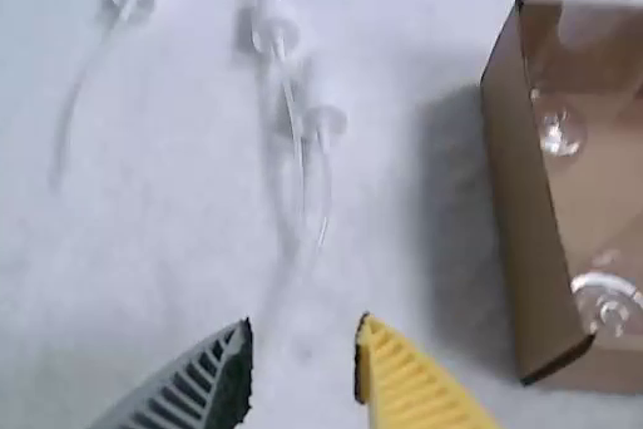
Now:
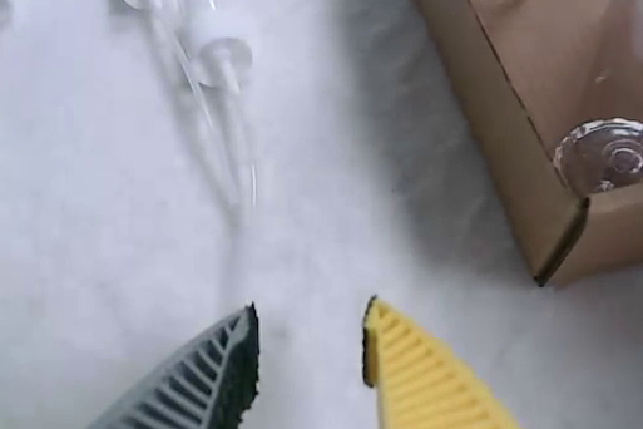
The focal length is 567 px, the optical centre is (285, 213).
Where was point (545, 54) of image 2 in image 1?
[573, 212]
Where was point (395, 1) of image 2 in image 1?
[467, 127]
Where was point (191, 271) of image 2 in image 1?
[242, 279]
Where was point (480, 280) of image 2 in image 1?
[476, 370]
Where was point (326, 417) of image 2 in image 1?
out of view
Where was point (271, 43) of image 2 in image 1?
[360, 121]
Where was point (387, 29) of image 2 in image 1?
[455, 146]
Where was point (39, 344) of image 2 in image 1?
[94, 294]
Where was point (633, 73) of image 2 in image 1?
[636, 251]
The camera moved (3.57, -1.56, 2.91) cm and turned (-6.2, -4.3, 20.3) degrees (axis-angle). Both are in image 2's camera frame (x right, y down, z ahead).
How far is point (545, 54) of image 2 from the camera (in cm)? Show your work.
Same point in image 1: (573, 212)
Lens distortion: small
With the camera's turn undone = (573, 212) rotated by (6.2, 4.3, -20.3) degrees = (602, 36)
Disparity in x = 602 - 545 = 57 px
Pixels from centre = 602 - 285 = 317 px
Depth = (focal length * move right - pixels from centre * move ahead) / disparity = (567 * 3.57 - 317 * 2.91) / 57 = (2024.19 - 922.47) / 57 = 1101.72 / 57 = 19.3 cm
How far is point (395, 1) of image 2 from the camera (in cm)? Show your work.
Same point in image 1: (467, 127)
Lens distortion: small
With the camera's turn undone = (467, 127) rotated by (6.2, 4.3, -20.3) degrees = (465, -8)
Disparity in x = 465 - 395 = 70 px
Pixels from centre = 465 - 285 = 180 px
Depth = (focal length * move right - pixels from centre * move ahead) / disparity = (567 * 3.57 - 180 * 2.91) / 70 = (2024.19 - 523.8) / 70 = 1500.39 / 70 = 21.4 cm
